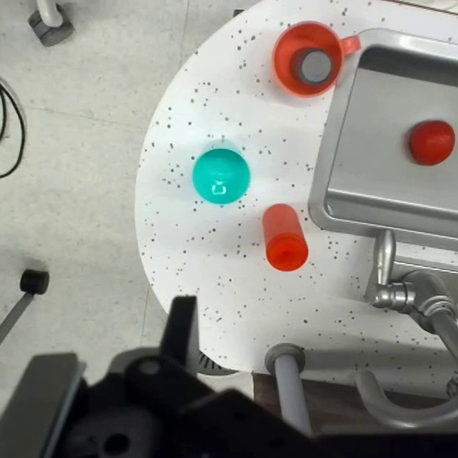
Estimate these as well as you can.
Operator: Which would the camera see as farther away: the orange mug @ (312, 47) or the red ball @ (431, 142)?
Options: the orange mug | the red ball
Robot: the red ball
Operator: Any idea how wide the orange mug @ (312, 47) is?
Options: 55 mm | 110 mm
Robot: 55 mm
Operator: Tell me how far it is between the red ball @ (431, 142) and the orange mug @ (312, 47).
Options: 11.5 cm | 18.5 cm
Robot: 18.5 cm
